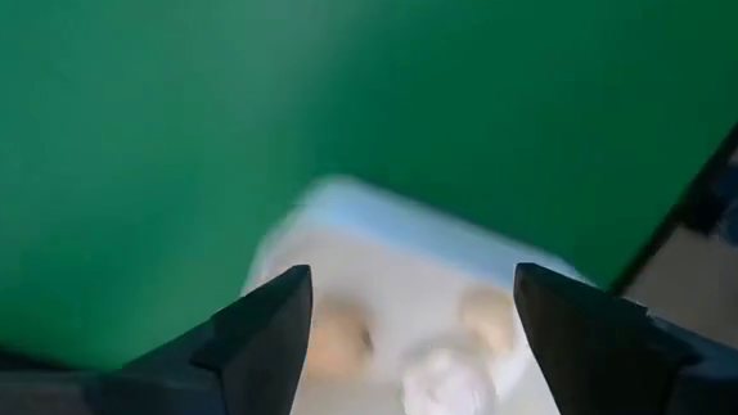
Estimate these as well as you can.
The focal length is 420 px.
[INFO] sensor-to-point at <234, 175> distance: 23 cm.
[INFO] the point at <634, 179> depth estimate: 24 cm.
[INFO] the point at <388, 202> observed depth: 24 cm.
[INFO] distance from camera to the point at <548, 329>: 9 cm.
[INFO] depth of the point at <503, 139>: 23 cm.
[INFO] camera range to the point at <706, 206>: 25 cm.
